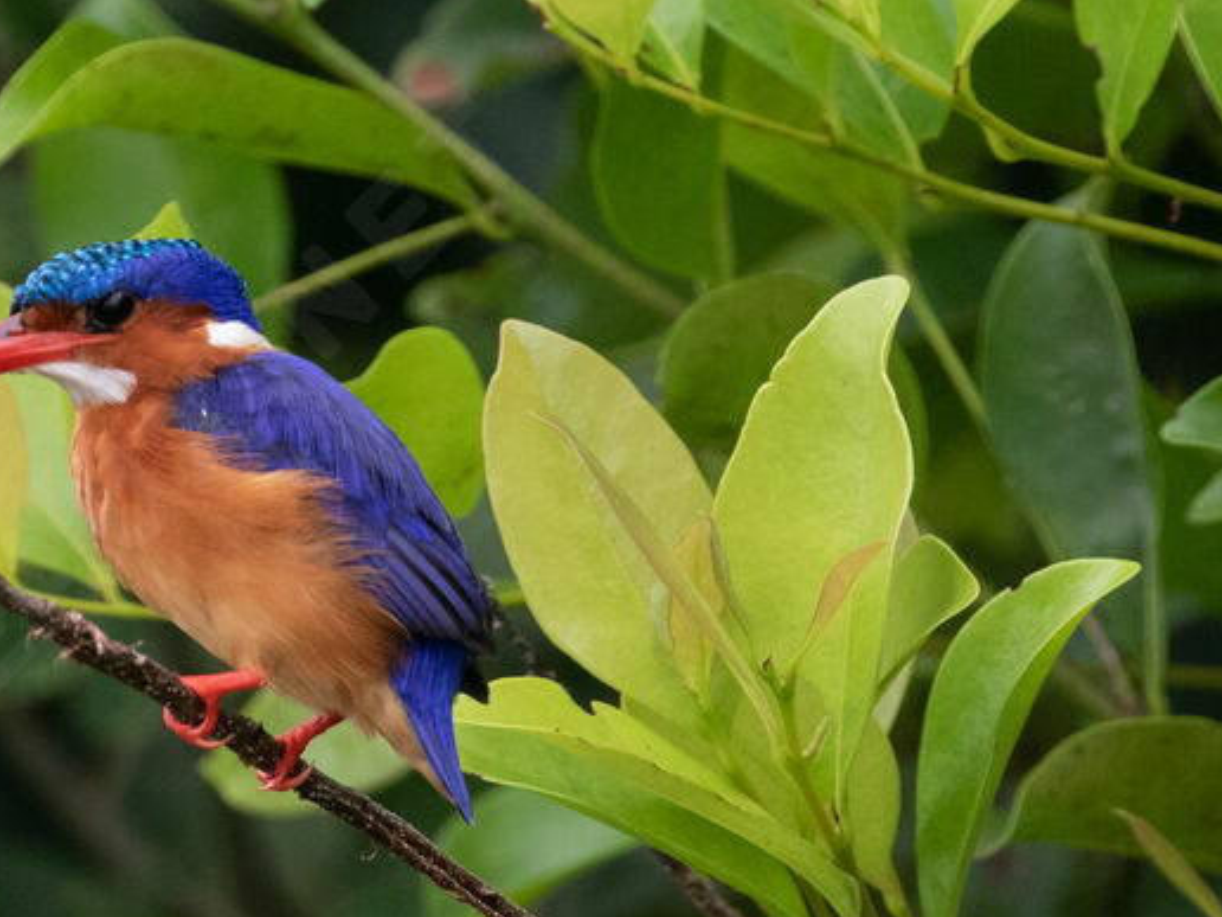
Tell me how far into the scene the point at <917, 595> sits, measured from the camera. 45.9 cm.
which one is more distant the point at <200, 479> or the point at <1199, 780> The point at <1199, 780>.
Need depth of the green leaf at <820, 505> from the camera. 44.4 cm.
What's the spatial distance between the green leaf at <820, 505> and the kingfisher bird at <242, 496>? 7.3 cm.
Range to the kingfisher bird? 45.7 cm.
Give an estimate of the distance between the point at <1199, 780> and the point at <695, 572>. 13.1 cm.
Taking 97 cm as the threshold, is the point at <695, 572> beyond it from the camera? Nope.
